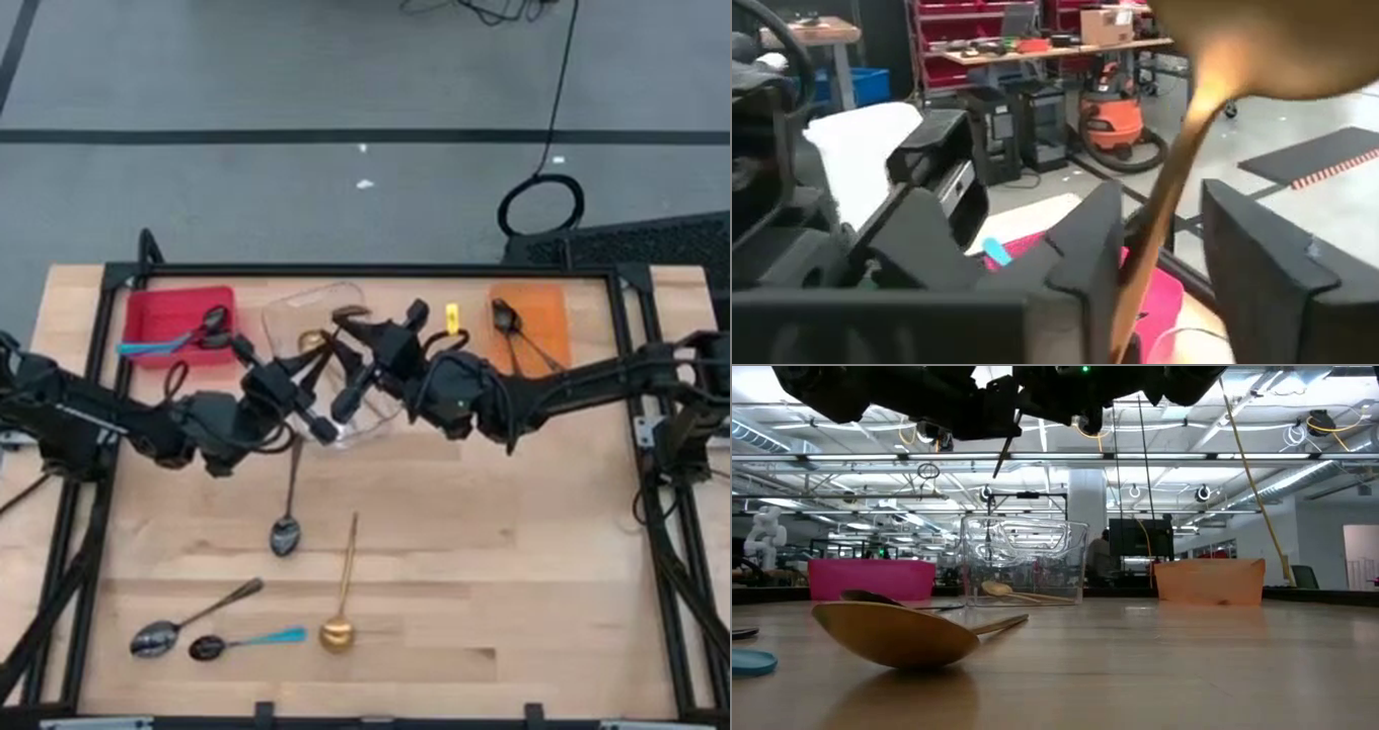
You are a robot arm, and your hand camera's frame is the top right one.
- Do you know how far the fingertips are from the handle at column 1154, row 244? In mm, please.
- 24 millimetres.
